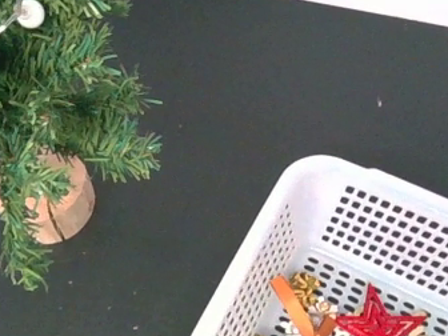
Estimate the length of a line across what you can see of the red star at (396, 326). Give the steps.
True span ~ 7.1 cm
Endpoints: (349, 334), (424, 322)
Span in pixels = sqrt((424 - 349)**2 + (334 - 322)**2) = 76 px
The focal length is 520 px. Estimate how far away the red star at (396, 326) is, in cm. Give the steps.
Depth = focal length * true span / span in pixels = 520 * 7.1 / 76 = 48.6 cm
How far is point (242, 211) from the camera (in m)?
0.54
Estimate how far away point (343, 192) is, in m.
0.44
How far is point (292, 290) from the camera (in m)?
0.48
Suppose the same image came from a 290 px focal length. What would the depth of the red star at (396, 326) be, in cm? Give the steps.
Depth = focal length * true span / span in pixels = 290 * 7.1 / 76 = 27.1 cm
